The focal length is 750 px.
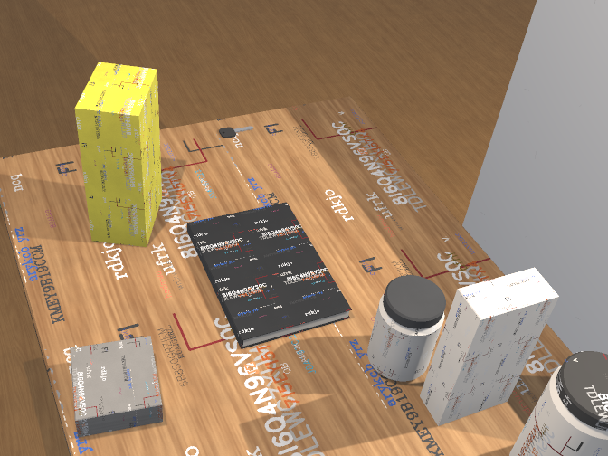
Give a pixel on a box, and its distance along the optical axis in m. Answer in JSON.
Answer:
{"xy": [115, 386], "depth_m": 0.703}

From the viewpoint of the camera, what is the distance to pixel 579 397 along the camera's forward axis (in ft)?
1.951

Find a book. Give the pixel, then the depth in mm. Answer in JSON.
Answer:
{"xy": [267, 274], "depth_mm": 847}

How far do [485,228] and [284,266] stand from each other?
74.5cm

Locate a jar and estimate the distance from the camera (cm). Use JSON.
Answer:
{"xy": [406, 327], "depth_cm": 71.7}

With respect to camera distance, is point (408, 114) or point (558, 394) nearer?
point (558, 394)

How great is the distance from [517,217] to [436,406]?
0.740 m

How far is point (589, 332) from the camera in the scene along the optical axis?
1.285 metres

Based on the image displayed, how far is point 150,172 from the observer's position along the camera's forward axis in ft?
2.789

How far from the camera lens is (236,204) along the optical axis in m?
0.952

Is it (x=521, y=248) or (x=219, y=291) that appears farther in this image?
(x=521, y=248)

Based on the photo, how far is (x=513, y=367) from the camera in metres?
0.718

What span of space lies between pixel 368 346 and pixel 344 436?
104mm

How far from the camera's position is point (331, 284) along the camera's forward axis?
2.773ft

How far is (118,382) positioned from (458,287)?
40.5cm

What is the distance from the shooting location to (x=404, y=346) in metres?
0.729

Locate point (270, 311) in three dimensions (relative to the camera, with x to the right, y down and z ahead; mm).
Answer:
(-37, 90, 807)

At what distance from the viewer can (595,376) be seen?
612 mm

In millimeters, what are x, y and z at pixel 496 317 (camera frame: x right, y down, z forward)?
(165, 77, 634)
